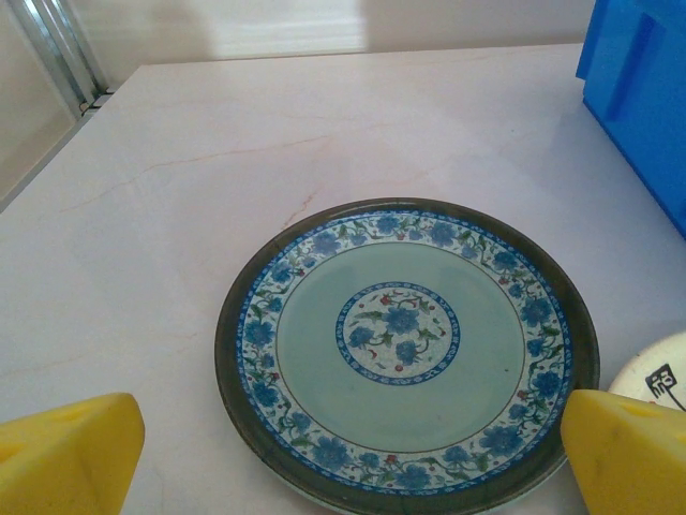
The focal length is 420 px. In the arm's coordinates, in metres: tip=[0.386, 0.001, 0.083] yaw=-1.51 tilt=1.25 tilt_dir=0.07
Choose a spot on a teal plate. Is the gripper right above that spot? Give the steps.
Teal plate: at (403, 351)
Going straight down, the gripper lands at: (359, 494)
Error right in the image ~ 0.019 m
Error up in the image ~ 0.057 m
Image right, in the arm's axes = (cos(yaw), sin(yaw)) = (cos(-1.51), sin(-1.51)) = (0.061, -0.998)
Image up, in the arm's axes = (-sin(yaw), cos(yaw)) = (0.998, 0.061)
Move = error right * image right + error up * image up = 0.019 * (0.061, -0.998) + 0.057 * (0.998, 0.061) = (0.058, -0.015) m
Goal = tip + move = (0.386, 0.001) + (0.058, -0.015) = (0.444, -0.014) m
Distance to move = sqrt(0.058**2 + (-0.015)**2) = 0.060 m
Lined up (within 0.02 m)? 0.060 >= 0.02, so no
